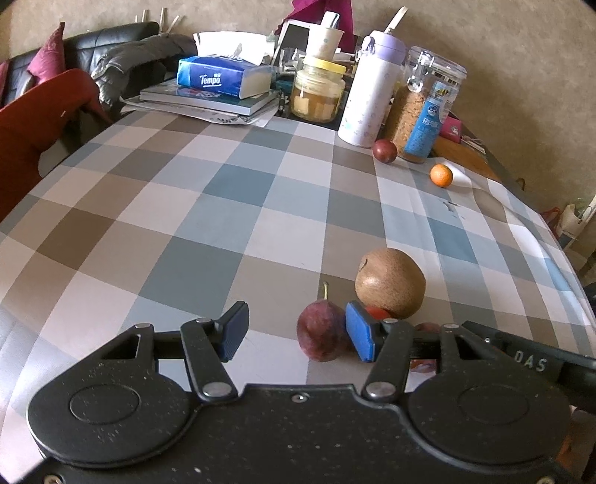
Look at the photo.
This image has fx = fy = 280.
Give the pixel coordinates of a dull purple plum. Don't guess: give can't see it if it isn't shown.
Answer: 321,332
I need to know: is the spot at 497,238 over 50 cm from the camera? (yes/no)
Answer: No.
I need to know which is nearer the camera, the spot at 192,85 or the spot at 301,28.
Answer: The spot at 192,85.
